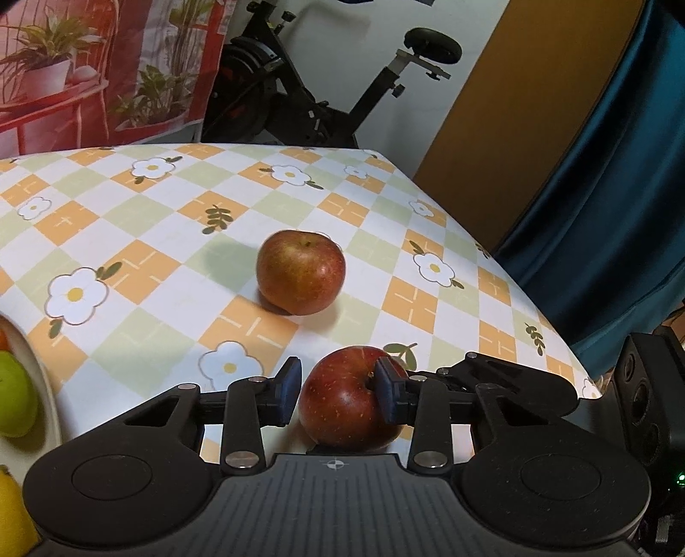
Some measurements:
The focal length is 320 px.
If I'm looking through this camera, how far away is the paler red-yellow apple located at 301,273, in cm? 21.2
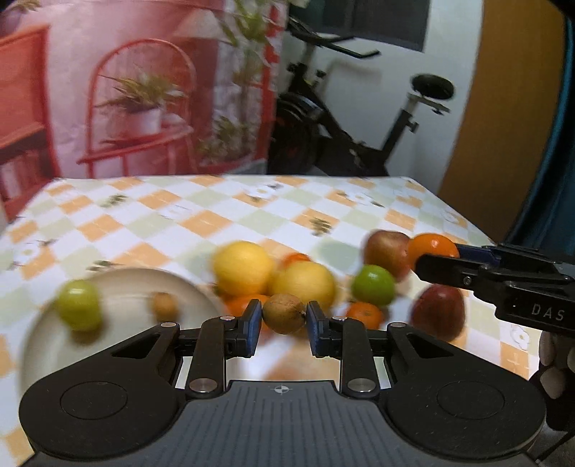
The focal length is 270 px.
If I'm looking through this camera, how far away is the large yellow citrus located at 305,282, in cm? 22.2
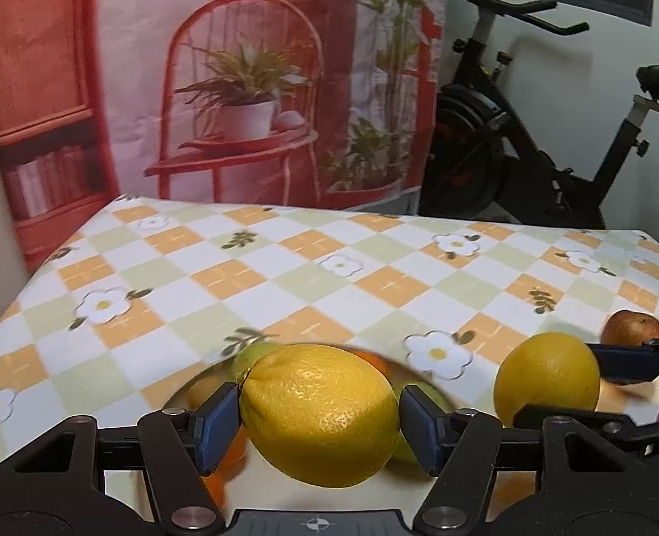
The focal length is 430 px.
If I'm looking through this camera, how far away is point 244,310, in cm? 36.7
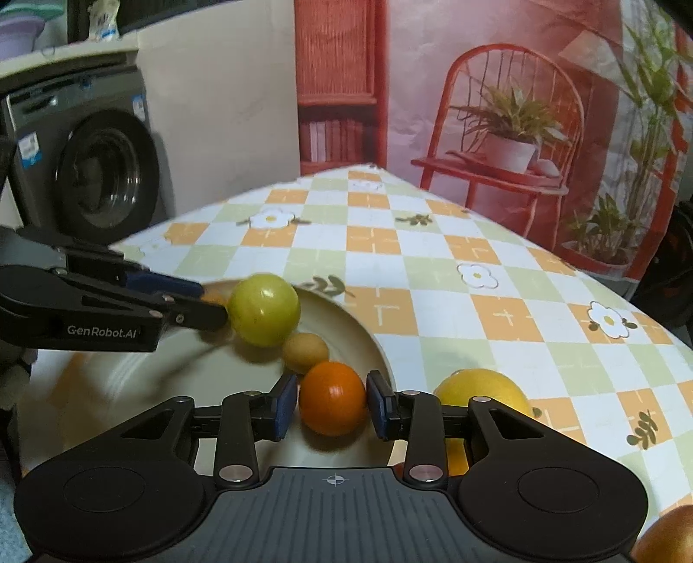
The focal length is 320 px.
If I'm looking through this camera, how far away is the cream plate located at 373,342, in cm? 18.7
